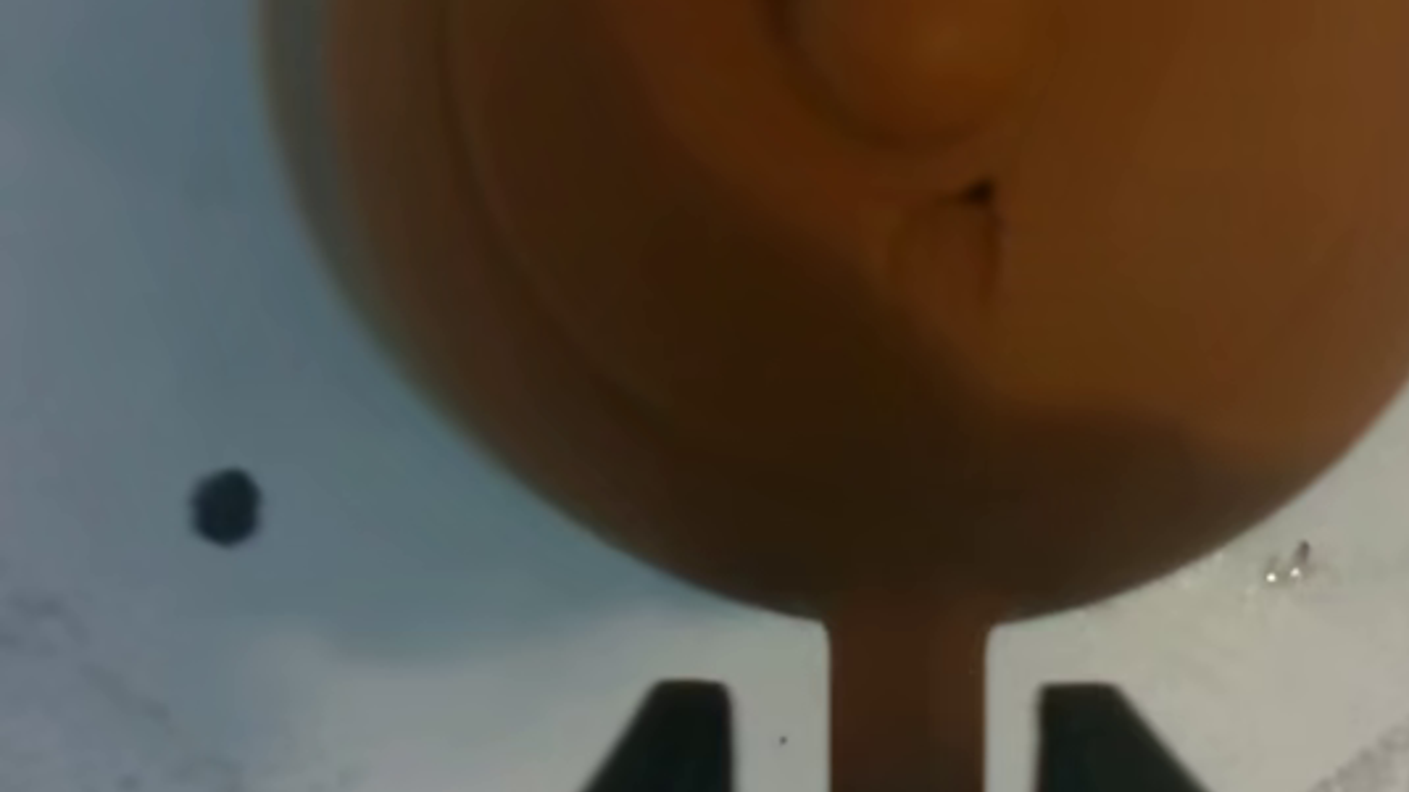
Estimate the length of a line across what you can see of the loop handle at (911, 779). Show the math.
Physical size ≈ 1.0 cm
Endpoints: (830, 776), (983, 782)
Size in the image = √((983 - 830)² + (782 - 776)²) = 153 px
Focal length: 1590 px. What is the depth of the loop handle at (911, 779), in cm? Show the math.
Depth = focal length · physical size / size in the image = 1590 · 1.0 / 153 = 10.4 cm
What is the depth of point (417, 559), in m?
0.166
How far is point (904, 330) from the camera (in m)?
0.095
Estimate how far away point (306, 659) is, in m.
0.167
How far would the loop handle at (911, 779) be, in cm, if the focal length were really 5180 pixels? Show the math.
Depth = focal length · physical size / size in the image = 5180 · 1.0 / 153 = 33.9 cm
